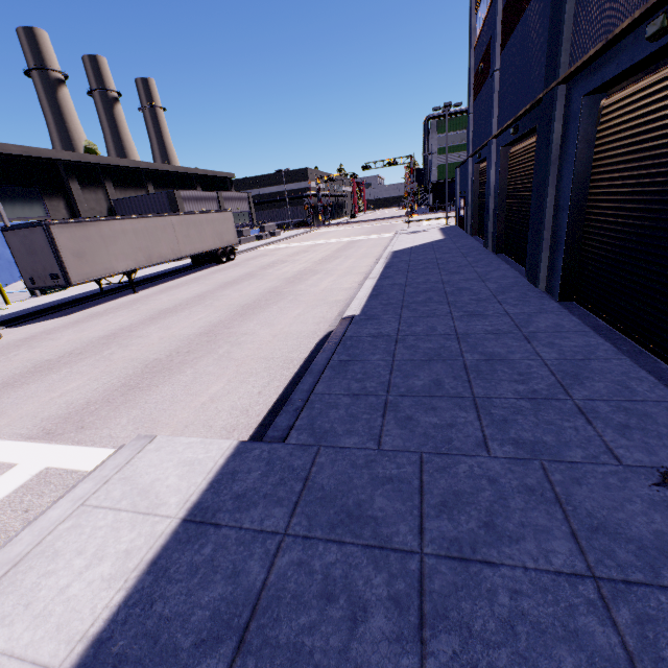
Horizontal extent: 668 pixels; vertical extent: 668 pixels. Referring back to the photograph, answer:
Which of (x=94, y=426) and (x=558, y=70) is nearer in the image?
(x=94, y=426)

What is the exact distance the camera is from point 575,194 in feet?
25.2

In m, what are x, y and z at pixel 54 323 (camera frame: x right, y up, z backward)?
(-11.70, 0.46, -14.00)

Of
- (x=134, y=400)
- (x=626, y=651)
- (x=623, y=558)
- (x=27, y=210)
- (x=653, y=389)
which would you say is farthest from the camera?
(x=27, y=210)

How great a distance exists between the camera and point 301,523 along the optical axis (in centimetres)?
324

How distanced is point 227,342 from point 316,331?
2479mm

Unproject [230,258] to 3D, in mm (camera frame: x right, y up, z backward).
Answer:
(-8492, 6188, -27312)

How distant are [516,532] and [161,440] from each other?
14.7 feet

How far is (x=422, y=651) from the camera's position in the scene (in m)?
2.22

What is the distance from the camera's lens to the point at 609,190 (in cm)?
677

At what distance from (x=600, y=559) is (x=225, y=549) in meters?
3.12

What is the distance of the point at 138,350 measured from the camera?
9.46m

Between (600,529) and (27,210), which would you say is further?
(27,210)

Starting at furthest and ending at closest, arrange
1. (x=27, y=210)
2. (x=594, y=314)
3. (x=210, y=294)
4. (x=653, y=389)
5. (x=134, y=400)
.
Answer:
(x=27, y=210)
(x=210, y=294)
(x=594, y=314)
(x=134, y=400)
(x=653, y=389)

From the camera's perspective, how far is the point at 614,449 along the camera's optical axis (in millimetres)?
3645

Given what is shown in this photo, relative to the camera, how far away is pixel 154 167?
41000 millimetres

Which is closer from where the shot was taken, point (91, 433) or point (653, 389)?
point (653, 389)

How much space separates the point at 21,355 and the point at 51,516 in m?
9.43

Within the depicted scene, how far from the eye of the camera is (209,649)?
237 cm

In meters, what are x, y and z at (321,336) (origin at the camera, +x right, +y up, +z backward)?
(-0.31, -0.07, -8.52)

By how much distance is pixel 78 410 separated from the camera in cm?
651

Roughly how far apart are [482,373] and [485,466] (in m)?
2.16

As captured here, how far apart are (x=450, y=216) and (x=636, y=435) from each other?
46186 millimetres
